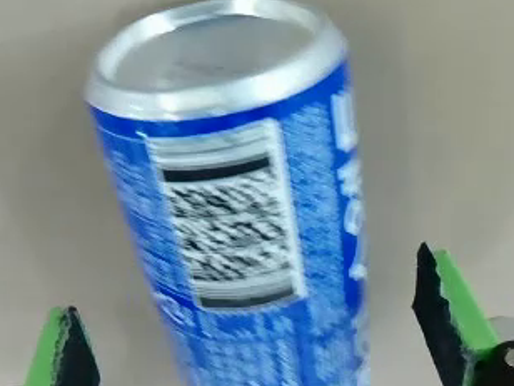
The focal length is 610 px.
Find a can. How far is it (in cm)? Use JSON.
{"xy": [219, 97], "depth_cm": 10.0}
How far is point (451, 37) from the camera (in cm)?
14.5
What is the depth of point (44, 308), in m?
0.184
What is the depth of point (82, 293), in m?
0.181
